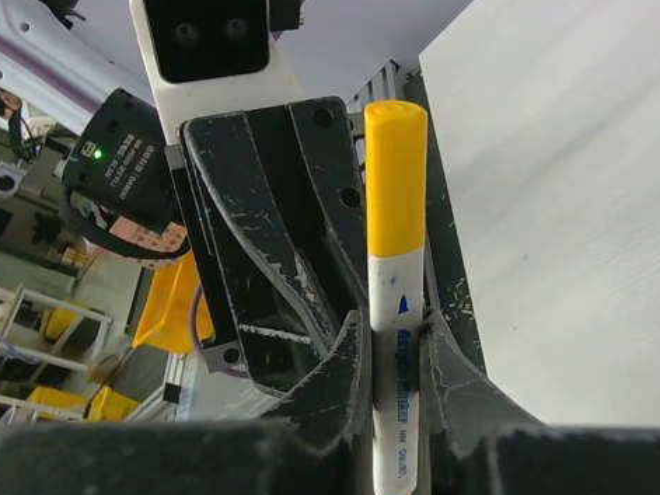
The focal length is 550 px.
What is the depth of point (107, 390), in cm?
323.6
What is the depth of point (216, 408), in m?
0.71
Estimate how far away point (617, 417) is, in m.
0.32
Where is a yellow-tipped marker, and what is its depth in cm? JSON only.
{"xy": [395, 124], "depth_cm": 9.9}
